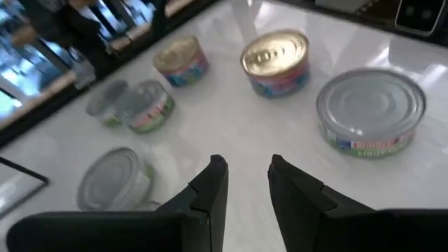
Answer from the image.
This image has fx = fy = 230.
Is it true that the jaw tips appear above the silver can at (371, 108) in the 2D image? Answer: no
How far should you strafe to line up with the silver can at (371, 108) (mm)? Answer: 117 mm to the right
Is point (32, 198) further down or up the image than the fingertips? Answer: down
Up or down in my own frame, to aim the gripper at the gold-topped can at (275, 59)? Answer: up
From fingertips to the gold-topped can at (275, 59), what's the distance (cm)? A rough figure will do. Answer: ~20 cm
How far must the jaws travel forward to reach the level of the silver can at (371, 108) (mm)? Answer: ~95 mm
